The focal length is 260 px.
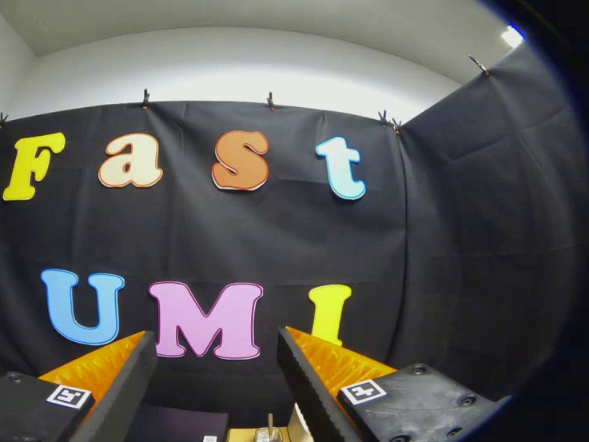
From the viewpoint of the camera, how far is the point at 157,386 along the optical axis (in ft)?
1.92

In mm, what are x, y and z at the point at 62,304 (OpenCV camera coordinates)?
(-718, 333, 536)

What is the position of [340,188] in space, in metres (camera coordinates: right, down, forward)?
(0.162, -0.127, 0.883)

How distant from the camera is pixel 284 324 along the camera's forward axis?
2.449 ft

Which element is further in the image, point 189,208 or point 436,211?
point 436,211

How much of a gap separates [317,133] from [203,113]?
42.1 centimetres

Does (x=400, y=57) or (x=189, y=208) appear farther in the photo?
(x=400, y=57)

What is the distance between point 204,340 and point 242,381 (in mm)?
222

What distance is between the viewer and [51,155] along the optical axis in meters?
0.57

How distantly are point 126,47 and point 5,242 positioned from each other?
4.594 ft

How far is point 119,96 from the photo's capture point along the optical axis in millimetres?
853

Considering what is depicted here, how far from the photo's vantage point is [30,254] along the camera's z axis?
1.670ft

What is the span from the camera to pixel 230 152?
78.5cm

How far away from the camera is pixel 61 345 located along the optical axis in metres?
0.50

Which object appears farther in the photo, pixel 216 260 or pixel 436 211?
pixel 436 211

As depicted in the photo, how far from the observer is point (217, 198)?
75.5 centimetres

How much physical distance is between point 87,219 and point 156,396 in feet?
2.44
